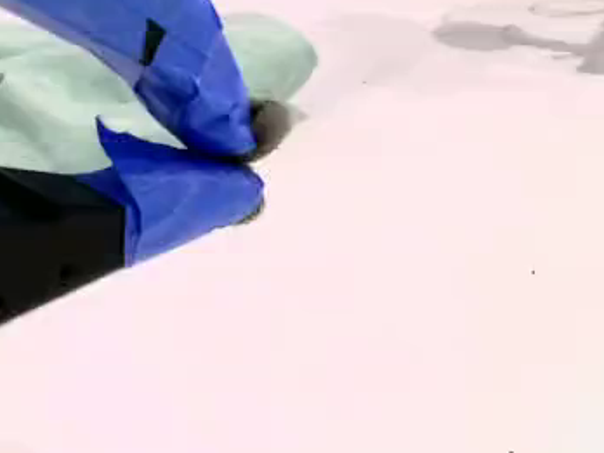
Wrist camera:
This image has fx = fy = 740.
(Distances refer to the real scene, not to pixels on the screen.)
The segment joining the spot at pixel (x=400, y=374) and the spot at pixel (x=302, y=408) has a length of 2.5 cm.
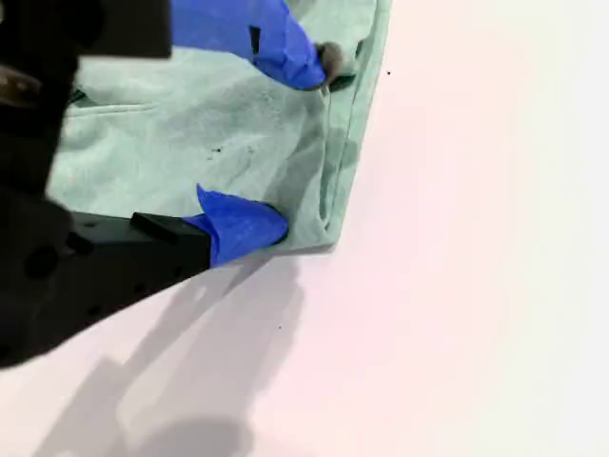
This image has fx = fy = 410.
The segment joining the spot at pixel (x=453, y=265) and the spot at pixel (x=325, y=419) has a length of 7.0 cm.
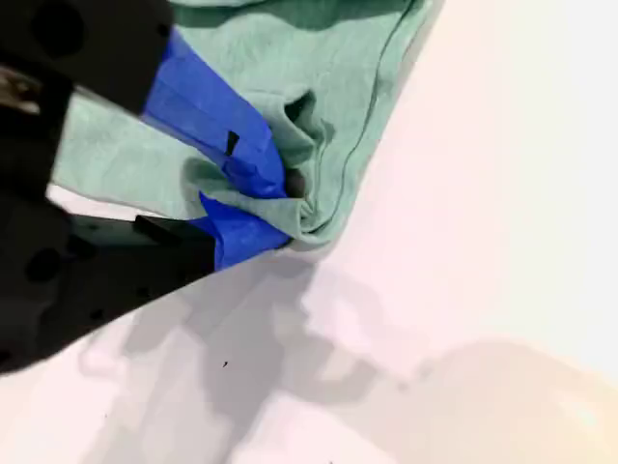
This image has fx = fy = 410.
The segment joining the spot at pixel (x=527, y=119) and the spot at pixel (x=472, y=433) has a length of 9.6 cm.
